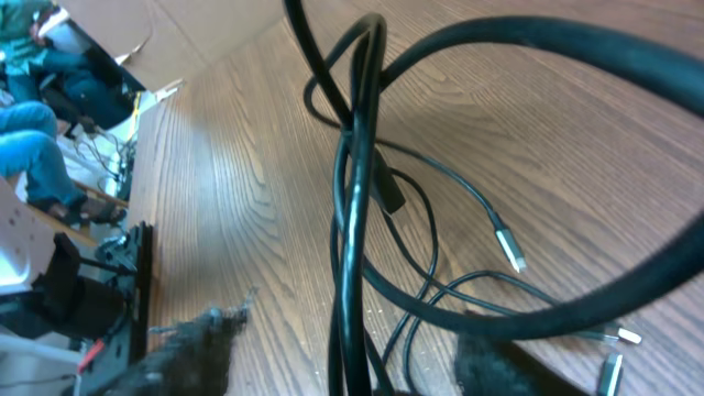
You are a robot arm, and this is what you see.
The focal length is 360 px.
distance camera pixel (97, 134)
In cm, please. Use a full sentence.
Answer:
The depth of pixel (97, 134) is 305.6cm.
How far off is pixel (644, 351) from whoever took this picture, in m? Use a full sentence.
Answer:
In this image, the depth of pixel (644, 351) is roughly 0.241m.
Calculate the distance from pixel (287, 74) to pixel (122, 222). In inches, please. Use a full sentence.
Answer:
The real-world distance between pixel (287, 74) and pixel (122, 222) is approximately 75.8in.
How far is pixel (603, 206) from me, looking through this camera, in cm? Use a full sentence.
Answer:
Pixel (603, 206) is at a depth of 30.3cm.
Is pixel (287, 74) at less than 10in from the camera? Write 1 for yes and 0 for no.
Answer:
0
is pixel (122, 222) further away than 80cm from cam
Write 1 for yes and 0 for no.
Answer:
1
